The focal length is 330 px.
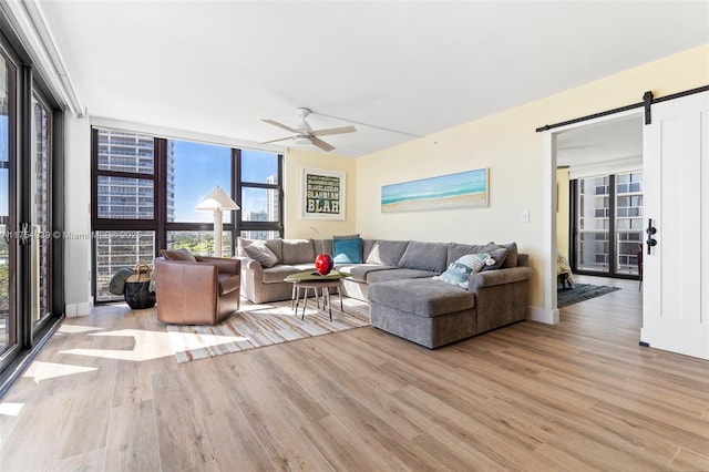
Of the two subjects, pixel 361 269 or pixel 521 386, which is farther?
pixel 361 269

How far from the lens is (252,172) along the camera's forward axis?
5449 mm

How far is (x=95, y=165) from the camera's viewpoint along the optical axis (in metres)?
4.34

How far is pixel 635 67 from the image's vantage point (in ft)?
9.40

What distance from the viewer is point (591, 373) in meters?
2.29

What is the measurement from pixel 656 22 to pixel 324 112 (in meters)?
2.94

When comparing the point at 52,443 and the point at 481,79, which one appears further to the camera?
the point at 481,79

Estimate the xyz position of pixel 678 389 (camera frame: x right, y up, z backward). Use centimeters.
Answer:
(204, -97, -205)

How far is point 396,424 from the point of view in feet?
5.57

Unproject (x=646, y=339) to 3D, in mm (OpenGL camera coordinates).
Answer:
(2524, -896, -2818)

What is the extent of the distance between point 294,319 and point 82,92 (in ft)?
10.7

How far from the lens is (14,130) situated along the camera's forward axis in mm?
2432

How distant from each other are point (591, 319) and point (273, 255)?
4125 millimetres

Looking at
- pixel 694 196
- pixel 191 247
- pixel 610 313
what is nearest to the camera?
pixel 694 196

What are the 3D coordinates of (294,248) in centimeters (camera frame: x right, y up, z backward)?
(-98, -21, -530)

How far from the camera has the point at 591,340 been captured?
2977 mm

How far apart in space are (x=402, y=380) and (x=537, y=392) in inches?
32.8

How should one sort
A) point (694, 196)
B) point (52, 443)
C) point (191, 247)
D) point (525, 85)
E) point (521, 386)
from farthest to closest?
point (191, 247) → point (525, 85) → point (694, 196) → point (521, 386) → point (52, 443)

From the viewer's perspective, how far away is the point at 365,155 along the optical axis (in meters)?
6.22

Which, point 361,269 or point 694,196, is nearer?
point 694,196

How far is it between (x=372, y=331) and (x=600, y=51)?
3.08m

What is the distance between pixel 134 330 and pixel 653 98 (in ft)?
17.1

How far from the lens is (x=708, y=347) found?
98.5 inches
